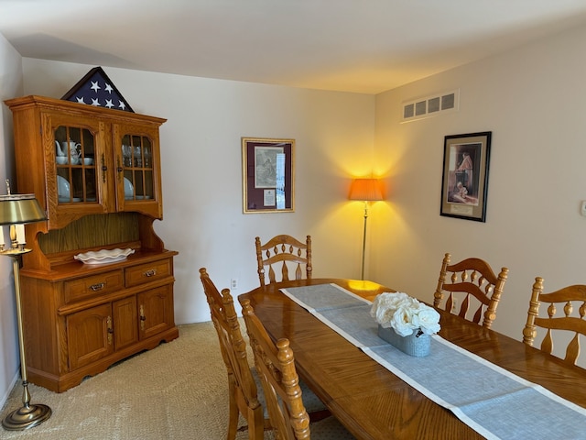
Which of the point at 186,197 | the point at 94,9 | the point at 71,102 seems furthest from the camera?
the point at 186,197

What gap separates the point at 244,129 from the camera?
373 cm

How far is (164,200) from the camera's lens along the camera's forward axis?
3465 millimetres

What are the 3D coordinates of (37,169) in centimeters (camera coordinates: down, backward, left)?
(-32, -238, 163)

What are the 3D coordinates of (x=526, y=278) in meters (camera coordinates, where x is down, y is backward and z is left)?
(0.42, -2.72, -1.70)

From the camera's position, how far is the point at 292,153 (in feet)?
12.9

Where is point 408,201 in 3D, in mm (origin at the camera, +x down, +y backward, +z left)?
(-193, -3848, -1194)

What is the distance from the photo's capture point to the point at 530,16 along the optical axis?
7.20ft

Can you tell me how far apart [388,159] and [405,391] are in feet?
10.6

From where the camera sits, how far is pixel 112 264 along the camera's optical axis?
2736 millimetres

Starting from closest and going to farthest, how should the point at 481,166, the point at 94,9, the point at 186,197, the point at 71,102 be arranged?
the point at 94,9 < the point at 71,102 < the point at 481,166 < the point at 186,197

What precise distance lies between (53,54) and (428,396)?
11.0ft

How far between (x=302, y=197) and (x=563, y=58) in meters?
2.45

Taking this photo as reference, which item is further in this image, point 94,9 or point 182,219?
point 182,219

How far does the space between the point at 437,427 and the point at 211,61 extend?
295 centimetres

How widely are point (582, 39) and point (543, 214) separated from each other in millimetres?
1113

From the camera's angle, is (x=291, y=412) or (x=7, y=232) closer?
(x=291, y=412)

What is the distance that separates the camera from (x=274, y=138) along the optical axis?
386 centimetres

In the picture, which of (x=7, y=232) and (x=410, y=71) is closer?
(x=7, y=232)

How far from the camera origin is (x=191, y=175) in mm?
3557

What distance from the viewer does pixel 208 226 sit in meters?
3.67

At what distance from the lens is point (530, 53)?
2619 mm

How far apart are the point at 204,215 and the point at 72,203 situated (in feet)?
4.18
